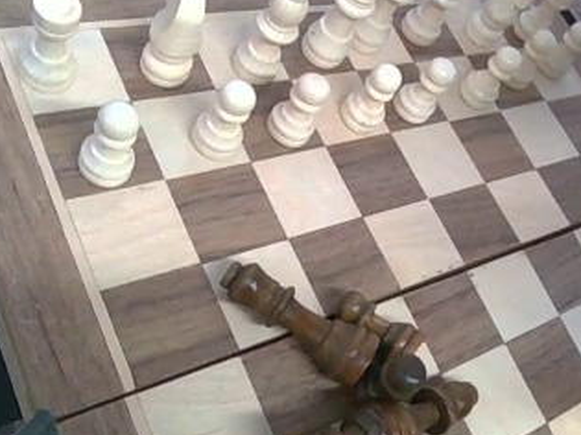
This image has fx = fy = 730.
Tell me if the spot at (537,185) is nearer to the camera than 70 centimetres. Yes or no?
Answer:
yes
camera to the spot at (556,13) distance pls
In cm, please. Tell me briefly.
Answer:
Roughly 32.3 centimetres.
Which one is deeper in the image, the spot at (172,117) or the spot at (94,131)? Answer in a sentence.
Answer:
The spot at (172,117) is deeper.
